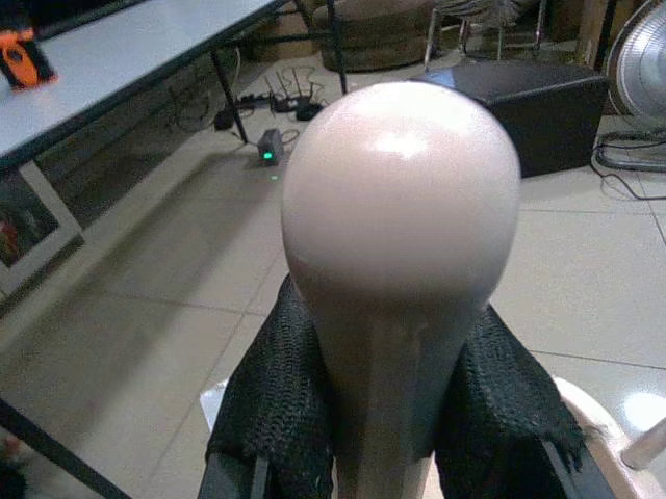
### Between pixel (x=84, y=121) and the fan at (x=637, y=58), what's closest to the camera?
pixel (x=84, y=121)

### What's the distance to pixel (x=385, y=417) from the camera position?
0.063 m

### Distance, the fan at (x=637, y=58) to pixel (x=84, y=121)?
1.361 m

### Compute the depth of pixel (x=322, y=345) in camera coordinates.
0.061 m

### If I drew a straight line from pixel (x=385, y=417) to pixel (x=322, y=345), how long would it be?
0.015 m

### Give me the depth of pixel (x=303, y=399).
0.062 m

